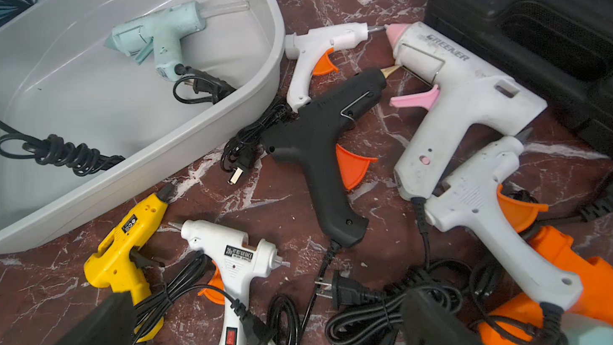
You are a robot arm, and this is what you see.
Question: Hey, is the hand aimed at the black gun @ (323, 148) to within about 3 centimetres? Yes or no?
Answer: No

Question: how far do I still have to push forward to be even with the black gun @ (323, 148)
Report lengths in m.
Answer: 0.193 metres

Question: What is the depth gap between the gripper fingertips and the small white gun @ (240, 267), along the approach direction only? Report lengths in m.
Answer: 0.135 metres

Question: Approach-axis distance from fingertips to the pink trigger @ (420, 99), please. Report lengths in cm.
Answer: 21.6 centimetres

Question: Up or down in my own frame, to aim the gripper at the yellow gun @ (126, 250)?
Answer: Down

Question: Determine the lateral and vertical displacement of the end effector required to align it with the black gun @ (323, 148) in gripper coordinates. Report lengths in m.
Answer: 0.056 metres right and 0.044 metres down

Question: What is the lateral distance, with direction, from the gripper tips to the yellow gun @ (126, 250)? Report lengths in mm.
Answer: 155 millimetres left

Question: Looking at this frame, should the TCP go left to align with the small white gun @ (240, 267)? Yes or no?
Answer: Yes

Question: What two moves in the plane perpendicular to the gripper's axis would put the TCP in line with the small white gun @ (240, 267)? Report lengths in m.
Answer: 0.026 metres left and 0.136 metres down

